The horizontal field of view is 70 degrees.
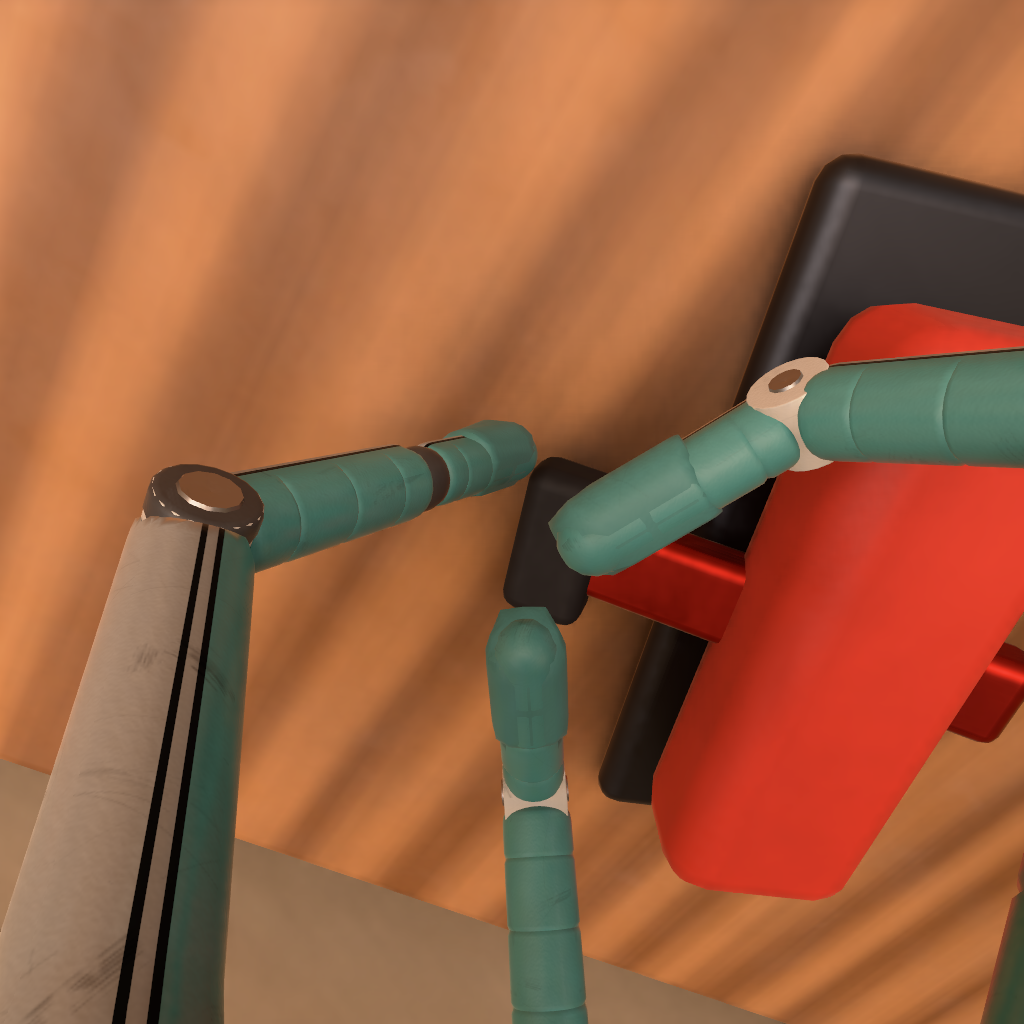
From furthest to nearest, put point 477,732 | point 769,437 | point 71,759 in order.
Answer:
point 477,732 → point 769,437 → point 71,759

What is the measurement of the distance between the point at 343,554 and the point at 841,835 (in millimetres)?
155

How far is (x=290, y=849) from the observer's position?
0.283 m

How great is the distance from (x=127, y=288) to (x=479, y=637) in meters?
0.139

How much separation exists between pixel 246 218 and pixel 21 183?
0.167 feet

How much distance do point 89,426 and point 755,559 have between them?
177 millimetres

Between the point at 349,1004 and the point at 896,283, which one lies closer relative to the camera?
the point at 896,283

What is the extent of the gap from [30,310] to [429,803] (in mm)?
203

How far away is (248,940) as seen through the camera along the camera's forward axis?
34.2 cm

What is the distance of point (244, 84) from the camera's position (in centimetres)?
16.2

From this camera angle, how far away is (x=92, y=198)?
17.2cm

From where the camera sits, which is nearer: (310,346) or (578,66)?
(578,66)

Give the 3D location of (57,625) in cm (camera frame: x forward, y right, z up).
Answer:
(23.0, -14.2, -3.5)

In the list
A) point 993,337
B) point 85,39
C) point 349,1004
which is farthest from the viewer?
point 349,1004

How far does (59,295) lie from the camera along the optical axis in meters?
0.182

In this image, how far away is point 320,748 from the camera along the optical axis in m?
0.258

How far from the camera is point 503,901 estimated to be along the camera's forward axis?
302 mm

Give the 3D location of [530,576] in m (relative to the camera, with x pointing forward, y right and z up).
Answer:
(0.196, 0.005, -0.017)

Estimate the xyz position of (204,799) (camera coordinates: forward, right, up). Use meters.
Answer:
(0.061, -0.026, -0.024)

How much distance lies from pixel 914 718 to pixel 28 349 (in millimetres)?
235

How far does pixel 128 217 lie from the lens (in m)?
0.174

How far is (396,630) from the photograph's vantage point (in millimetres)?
234

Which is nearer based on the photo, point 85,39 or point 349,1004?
point 85,39
